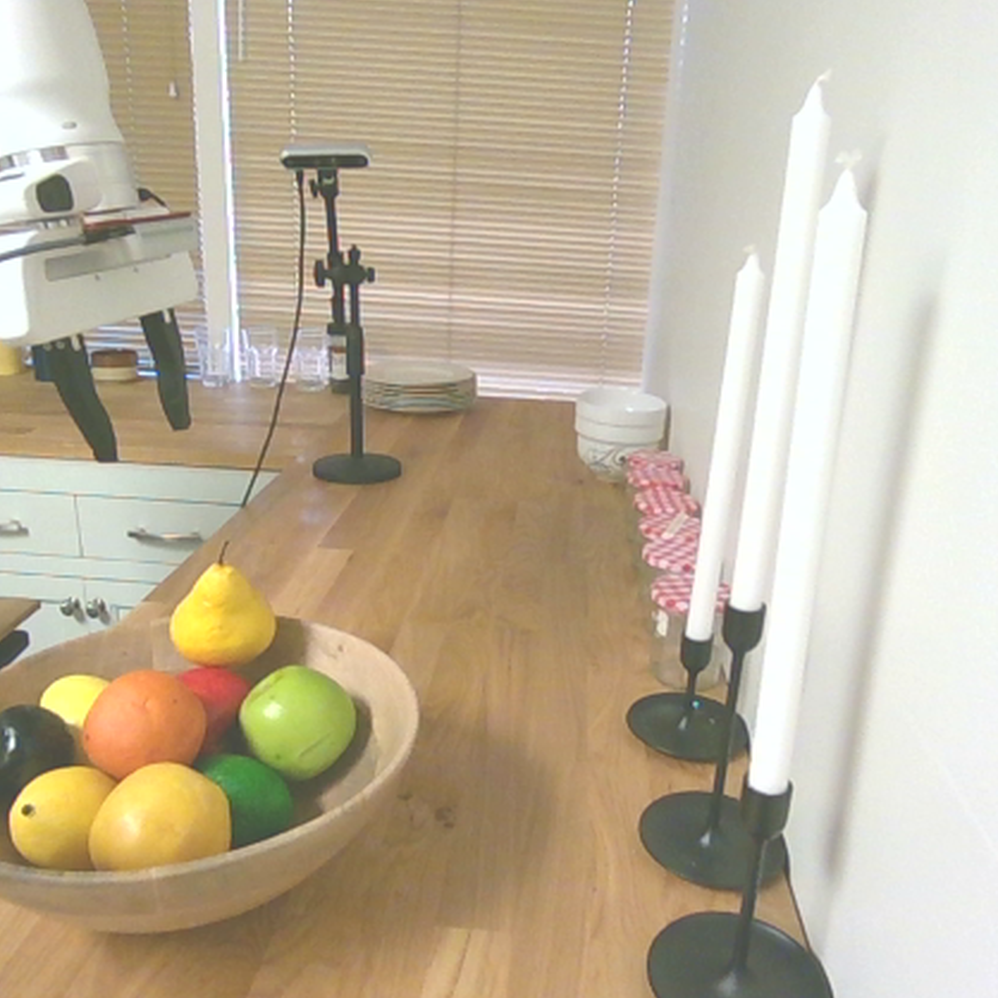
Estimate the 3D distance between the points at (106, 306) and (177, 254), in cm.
10.0
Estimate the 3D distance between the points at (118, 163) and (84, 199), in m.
0.04
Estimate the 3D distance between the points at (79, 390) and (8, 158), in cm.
16.3
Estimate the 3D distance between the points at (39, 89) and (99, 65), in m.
0.05
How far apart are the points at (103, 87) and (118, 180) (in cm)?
6.4
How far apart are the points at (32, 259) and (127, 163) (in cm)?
11.0
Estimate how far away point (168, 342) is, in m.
0.76
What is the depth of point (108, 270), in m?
0.69
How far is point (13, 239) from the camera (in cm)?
61.1
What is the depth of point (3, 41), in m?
0.62
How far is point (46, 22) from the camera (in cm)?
62.1
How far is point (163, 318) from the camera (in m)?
0.76
